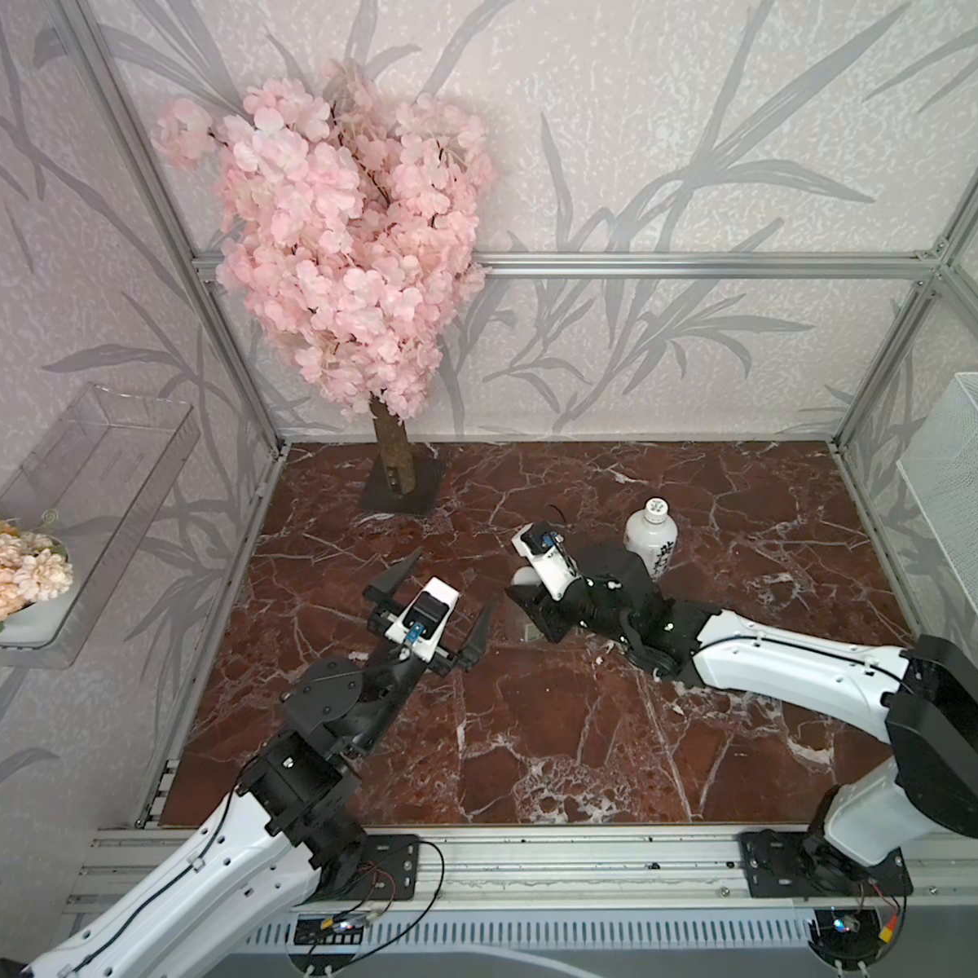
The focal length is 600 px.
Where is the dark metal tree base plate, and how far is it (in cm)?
(378, 495), 113.6 cm
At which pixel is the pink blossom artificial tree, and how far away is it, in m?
(371, 284), 0.650 m
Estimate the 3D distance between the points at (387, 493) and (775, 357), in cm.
77.7
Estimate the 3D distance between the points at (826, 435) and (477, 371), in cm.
74.6
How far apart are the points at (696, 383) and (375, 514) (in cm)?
66.7
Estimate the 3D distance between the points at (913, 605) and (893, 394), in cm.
38.9
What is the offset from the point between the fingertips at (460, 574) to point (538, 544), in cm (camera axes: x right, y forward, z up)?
8.8, 0.9, 3.3
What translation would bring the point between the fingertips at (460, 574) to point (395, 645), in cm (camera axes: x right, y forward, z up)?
-5.7, -7.4, -6.1
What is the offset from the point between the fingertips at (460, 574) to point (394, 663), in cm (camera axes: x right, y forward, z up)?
-5.6, -8.4, -7.6
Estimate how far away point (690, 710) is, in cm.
88.4
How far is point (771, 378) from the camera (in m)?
1.173
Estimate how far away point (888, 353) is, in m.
1.082
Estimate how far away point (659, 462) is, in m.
1.201
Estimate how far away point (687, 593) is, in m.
1.005
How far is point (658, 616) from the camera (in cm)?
65.4
